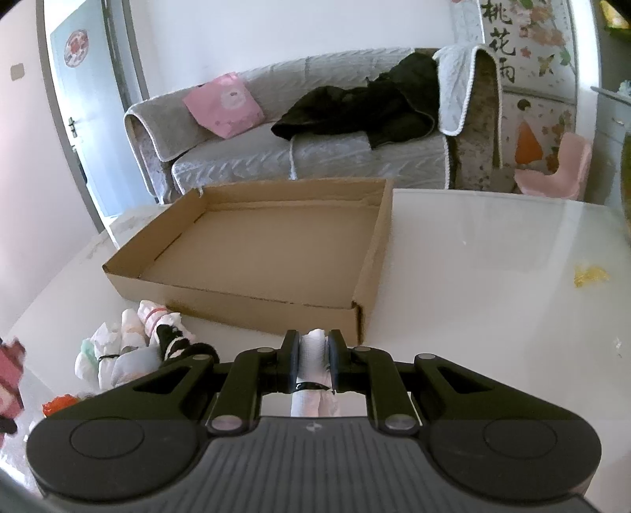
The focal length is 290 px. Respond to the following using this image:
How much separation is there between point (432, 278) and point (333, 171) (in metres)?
0.860

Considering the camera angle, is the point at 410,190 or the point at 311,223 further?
the point at 410,190

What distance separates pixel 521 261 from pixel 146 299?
0.421 metres

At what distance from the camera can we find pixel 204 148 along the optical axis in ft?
4.230

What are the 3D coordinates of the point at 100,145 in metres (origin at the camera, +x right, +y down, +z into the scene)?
(-1.700, -0.984, 1.726)

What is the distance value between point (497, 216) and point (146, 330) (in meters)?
0.443

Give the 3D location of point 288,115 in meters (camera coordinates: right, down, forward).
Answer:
(-0.104, -0.622, 1.076)

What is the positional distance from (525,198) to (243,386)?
1.584ft

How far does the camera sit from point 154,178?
128.9 centimetres

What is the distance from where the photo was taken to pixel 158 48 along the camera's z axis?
1349 mm

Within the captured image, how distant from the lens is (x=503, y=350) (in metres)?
0.192

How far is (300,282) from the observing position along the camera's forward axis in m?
0.294

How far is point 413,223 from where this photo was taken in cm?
35.4

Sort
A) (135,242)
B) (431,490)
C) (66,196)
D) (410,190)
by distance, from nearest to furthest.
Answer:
(431,490) → (135,242) → (410,190) → (66,196)

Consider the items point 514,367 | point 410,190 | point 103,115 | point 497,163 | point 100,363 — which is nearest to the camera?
point 514,367

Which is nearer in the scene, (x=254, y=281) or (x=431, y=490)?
(x=431, y=490)

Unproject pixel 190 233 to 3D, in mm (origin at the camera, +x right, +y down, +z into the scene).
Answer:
(-192, -55, 428)

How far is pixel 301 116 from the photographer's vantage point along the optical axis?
3.374 ft

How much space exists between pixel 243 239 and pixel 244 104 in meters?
1.321

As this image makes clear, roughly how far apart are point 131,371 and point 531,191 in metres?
1.236

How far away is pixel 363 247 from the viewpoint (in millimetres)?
321

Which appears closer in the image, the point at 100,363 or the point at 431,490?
the point at 431,490

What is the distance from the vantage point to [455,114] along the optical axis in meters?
0.797
